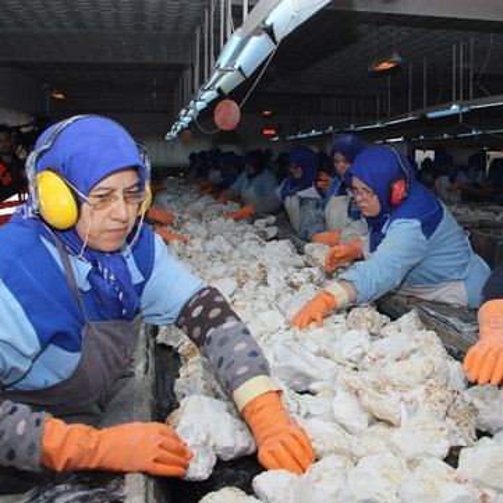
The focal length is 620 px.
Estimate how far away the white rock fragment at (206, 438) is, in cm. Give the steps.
Edges: (190, 395), (227, 460)
Physical size ~ 20.3 cm
Size in pixels = sqrt((227 - 190)**2 + (460 - 395)**2) = 75 px
Depth = focal length * physical size / size in pixels = 620 * 20.3 / 75 = 167.8 cm
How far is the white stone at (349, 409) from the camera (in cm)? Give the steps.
Edges: (335, 393), (363, 431)
Physical size ~ 14.0 cm
Size in pixels = sqrt((363 - 335)**2 + (431 - 393)**2) = 47 px
Depth = focal length * physical size / size in pixels = 620 * 14.0 / 47 = 184.7 cm
